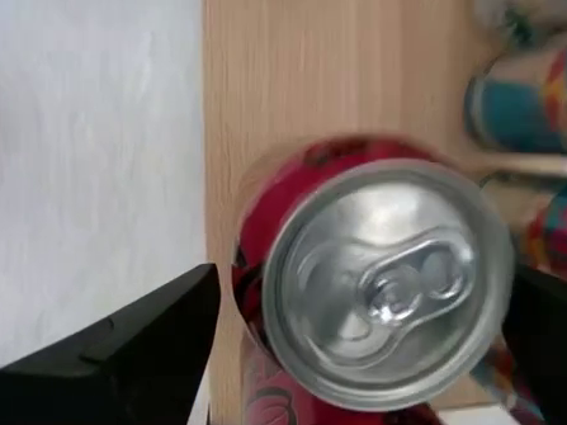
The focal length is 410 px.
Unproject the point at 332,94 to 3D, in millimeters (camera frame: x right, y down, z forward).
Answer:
(25, -60, 206)

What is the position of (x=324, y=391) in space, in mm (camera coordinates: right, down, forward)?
(9, 38, 86)

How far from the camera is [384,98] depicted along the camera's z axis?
0.684 feet

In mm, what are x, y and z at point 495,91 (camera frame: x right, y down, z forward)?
(100, -57, 185)

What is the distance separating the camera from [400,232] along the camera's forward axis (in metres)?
0.085

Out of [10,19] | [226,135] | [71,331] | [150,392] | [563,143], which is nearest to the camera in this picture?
[150,392]

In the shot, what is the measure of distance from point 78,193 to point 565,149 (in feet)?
1.107

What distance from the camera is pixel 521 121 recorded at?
17.2 cm

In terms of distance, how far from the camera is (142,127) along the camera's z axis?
0.341 metres

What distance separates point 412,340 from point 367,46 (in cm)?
16.2

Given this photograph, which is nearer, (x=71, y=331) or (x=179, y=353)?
(x=179, y=353)

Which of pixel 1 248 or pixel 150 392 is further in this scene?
pixel 1 248

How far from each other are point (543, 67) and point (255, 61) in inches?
5.00

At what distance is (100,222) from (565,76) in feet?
1.093

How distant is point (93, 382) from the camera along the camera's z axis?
0.183 feet

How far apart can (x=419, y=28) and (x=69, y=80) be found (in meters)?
0.267

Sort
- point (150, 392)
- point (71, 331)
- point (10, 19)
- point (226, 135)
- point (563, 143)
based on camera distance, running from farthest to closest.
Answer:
point (71, 331) > point (10, 19) > point (226, 135) > point (563, 143) > point (150, 392)

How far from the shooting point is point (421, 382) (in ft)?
0.285

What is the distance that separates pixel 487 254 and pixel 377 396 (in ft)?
0.129

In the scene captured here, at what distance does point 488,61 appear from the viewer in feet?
0.685

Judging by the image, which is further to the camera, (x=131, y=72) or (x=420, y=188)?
(x=131, y=72)

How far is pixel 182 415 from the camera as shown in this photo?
85 millimetres

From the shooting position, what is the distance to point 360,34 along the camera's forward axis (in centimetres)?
20.2
